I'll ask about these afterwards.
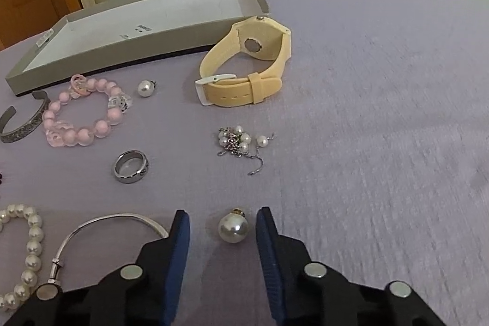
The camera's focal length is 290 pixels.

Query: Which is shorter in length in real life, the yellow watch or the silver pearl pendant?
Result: silver pearl pendant
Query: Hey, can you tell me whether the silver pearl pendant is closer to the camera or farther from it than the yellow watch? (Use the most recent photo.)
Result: closer
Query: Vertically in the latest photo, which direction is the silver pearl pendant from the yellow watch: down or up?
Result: down
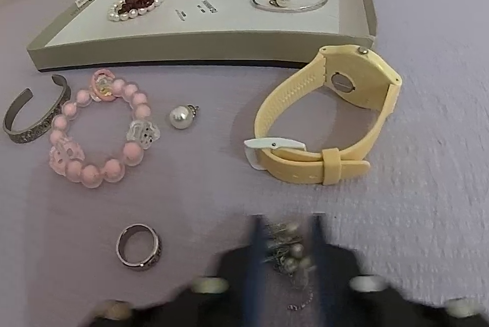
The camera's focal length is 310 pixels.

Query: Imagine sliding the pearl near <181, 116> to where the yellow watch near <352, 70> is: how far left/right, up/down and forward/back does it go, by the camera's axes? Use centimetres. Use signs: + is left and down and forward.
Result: [-9.2, -2.3, -0.6]
